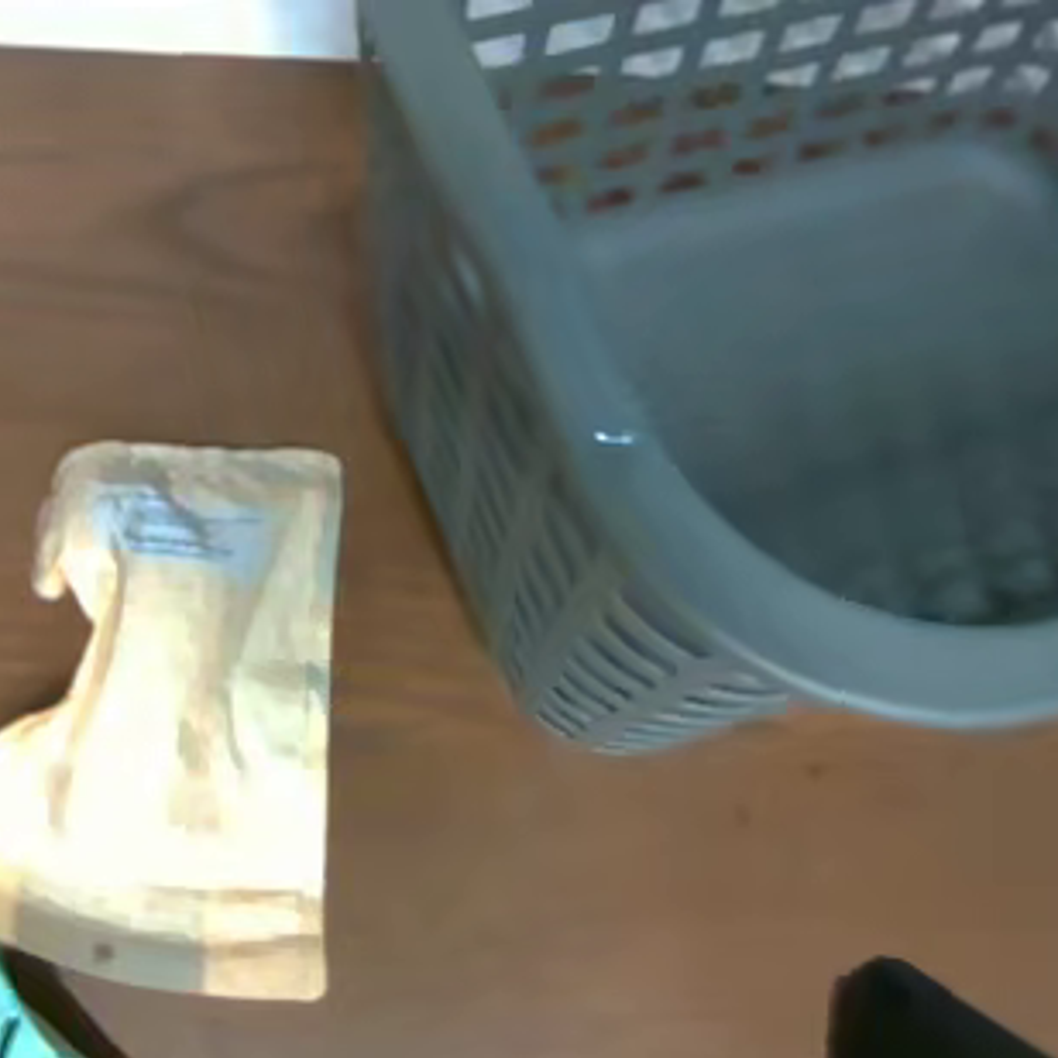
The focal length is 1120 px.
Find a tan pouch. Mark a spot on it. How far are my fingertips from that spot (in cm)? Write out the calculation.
Where the fingertips would meet: at (398, 1015), depth ≈ 9.5 cm
Tan pouch: at (115, 839), depth ≈ 40.3 cm
Forward = object depth - fingertip depth = 40.3 - 9.5 = 30.8 cm
Right of the fingertips ≈ -10.5 cm
Down from the fingertips ≈ 4.6 cm
Distance = √(forward² + right² + down²) = √(30.8² + (-10.5)² + 4.6²) = 32.9 cm
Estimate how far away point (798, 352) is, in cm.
50.7
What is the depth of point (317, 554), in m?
0.477
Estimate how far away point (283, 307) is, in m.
0.523
